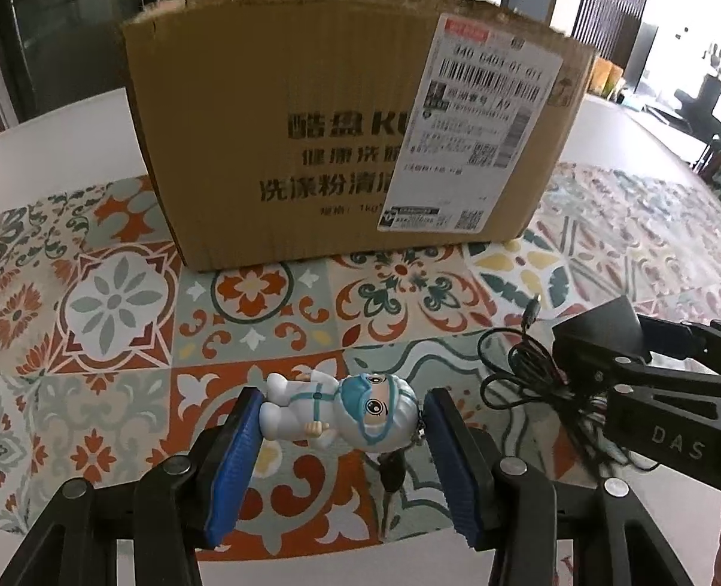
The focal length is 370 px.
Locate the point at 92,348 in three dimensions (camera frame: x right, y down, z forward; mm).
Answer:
(-159, 32, 175)

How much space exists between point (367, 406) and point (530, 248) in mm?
210

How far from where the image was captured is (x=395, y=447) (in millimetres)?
111

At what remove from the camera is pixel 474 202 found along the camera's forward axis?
0.213 m

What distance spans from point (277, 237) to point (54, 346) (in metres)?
0.162

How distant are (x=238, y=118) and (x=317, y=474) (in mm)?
162

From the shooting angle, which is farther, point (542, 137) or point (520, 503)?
point (542, 137)

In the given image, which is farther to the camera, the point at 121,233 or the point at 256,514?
the point at 121,233

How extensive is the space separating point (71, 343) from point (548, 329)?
30.1 centimetres

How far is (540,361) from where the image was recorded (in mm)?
178

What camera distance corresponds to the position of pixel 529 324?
0.680ft

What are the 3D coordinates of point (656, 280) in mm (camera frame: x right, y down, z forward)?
(274, -14, 259)

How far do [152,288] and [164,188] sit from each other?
0.077m

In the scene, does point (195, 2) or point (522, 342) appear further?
point (522, 342)

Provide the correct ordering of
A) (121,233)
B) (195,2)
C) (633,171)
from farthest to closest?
(633,171) → (121,233) → (195,2)

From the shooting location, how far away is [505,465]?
0.073 m

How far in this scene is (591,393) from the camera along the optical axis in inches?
5.39

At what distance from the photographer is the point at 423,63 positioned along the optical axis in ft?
0.451

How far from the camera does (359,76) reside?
13.8cm

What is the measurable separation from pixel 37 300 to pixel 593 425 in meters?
0.375

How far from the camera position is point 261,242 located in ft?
0.660

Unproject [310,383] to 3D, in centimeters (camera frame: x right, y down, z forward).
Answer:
(-1.6, 2.9, 11.5)

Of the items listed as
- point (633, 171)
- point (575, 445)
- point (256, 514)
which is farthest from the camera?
point (633, 171)
